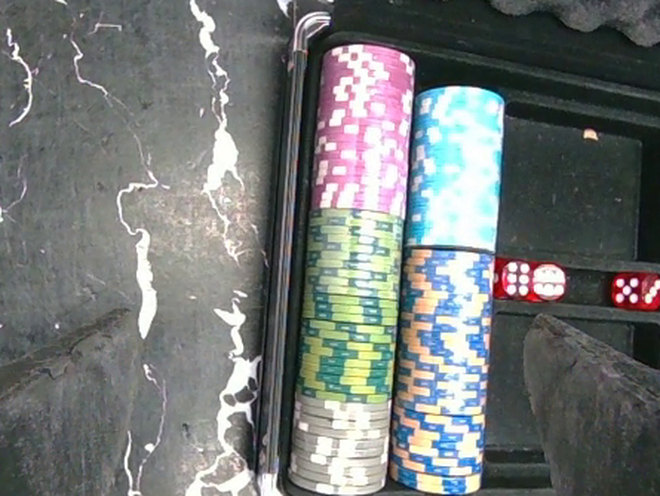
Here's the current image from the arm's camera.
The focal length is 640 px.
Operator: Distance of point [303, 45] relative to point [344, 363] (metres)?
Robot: 0.129 meters.
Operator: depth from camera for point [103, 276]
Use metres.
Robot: 0.270 meters.
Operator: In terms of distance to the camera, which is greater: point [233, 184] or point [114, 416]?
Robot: Point [233, 184].
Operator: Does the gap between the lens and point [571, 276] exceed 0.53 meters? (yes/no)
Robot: No.
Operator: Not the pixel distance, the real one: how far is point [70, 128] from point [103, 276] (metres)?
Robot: 0.063 meters.
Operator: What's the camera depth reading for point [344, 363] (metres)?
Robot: 0.247 meters.
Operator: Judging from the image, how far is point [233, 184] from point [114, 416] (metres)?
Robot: 0.167 meters.
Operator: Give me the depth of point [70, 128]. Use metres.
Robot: 0.269 meters.
